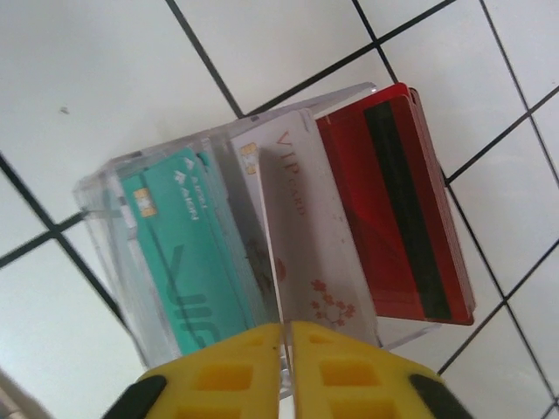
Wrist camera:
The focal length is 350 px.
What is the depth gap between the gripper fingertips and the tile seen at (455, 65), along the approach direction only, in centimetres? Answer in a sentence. The along-axis distance from the fingertips to the tile seen at (455, 65) works out to 18.2 centimetres.
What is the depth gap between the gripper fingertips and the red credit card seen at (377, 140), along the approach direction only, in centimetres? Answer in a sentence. The along-axis distance from the fingertips to the red credit card seen at (377, 140) works out to 5.7 centimetres.
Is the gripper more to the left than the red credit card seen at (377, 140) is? yes
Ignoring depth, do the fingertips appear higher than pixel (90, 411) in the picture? Yes.
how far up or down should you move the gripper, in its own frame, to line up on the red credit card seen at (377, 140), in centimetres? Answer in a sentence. In the tool frame, the vertical correction needed to align with the red credit card seen at (377, 140) is 4.0 centimetres up.
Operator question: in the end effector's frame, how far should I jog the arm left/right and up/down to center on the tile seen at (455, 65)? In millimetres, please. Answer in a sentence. The sideways and vertical offset from the gripper's axis to the tile seen at (455, 65) is 116 millimetres to the right and 58 millimetres up.
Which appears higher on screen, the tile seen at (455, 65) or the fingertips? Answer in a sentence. The tile seen at (455, 65) is higher in the shot.
